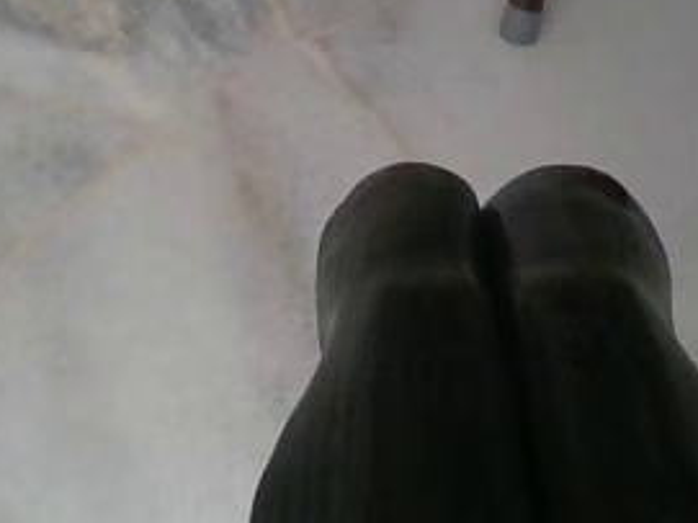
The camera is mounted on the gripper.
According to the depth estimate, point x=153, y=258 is 72.3 cm from the camera.
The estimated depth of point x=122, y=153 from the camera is 73.2 cm.
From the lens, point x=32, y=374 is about 74.1 cm away.
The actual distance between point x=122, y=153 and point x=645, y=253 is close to 67.5 cm.
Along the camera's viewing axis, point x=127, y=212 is 72.9 cm out.
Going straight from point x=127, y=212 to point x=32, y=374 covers 12.7 cm.
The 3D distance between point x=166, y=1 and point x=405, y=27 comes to 17.0 cm.
